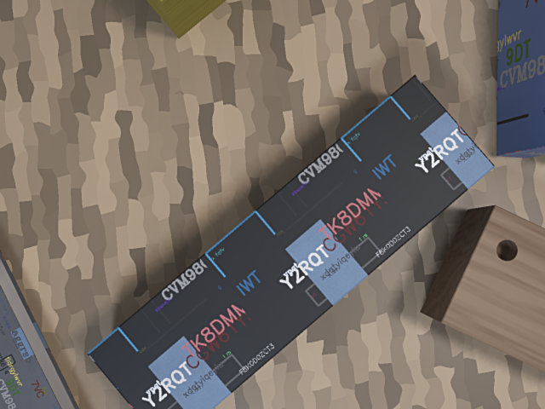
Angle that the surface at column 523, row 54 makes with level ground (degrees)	76
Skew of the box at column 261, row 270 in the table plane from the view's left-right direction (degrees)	40
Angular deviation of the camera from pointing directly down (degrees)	3
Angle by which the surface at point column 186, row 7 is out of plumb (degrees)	0
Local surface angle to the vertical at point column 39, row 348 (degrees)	1
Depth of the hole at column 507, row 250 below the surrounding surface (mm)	14
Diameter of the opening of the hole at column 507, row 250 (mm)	11
